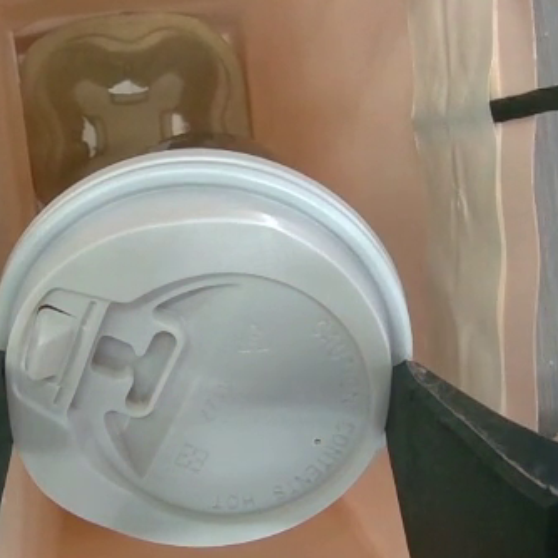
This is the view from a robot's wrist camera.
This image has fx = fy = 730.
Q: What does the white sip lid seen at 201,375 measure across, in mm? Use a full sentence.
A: Side to side, the width of the white sip lid seen at 201,375 is about 78 millimeters.
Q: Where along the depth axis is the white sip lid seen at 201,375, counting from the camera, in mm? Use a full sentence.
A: The distance between the lens and the white sip lid seen at 201,375 is 141 millimeters.
